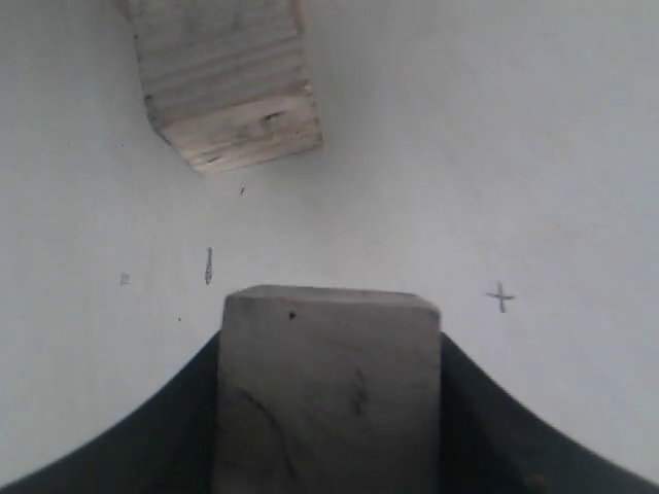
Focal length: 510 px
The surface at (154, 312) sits 20.1 centimetres from the camera.
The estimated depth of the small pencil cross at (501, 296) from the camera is 18.9 centimetres.
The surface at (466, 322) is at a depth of 18.8 centimetres.
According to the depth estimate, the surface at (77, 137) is 22.0 centimetres from the camera.
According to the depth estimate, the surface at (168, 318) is 20.0 centimetres from the camera.
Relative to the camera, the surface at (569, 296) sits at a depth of 18.6 centimetres.
